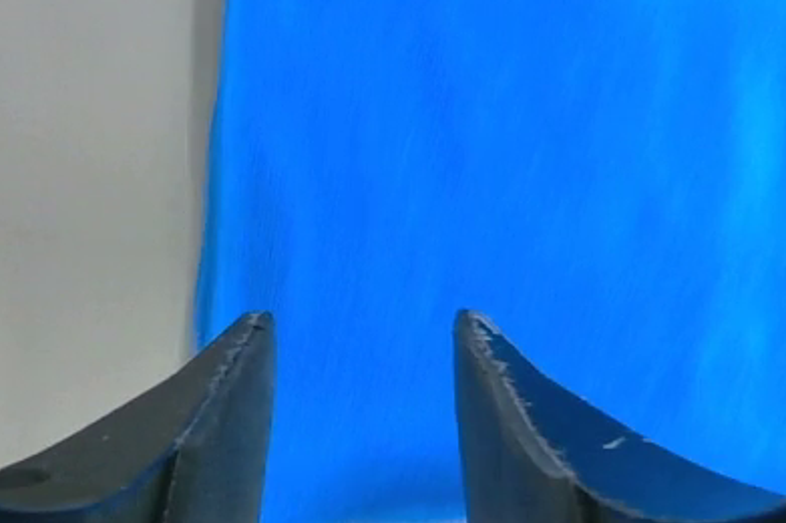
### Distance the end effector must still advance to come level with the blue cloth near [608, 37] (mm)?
118 millimeters

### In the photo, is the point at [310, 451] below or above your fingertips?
below

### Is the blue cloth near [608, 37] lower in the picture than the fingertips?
no

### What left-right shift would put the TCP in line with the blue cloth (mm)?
75 millimeters to the right

